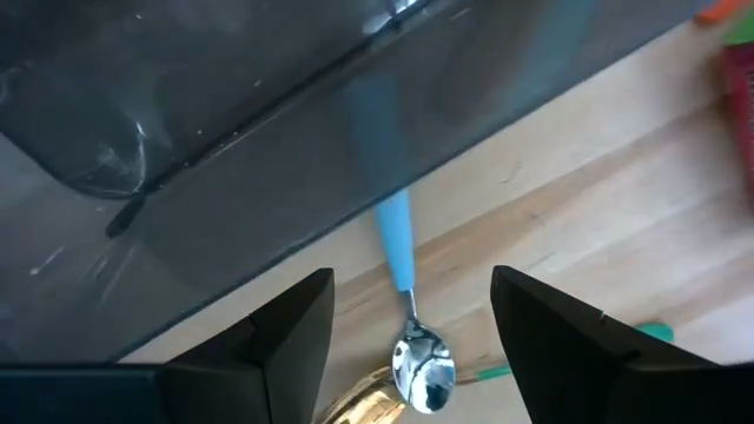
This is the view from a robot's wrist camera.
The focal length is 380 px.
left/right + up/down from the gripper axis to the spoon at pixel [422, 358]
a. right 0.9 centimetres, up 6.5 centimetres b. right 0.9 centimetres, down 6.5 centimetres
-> b
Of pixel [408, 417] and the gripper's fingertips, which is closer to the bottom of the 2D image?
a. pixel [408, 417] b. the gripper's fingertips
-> a
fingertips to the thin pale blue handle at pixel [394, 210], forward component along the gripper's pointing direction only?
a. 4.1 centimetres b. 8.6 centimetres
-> a
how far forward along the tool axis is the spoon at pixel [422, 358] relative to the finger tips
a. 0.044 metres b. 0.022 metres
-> a
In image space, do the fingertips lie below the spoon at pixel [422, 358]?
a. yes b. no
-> b
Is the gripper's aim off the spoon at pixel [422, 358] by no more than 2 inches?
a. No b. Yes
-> a
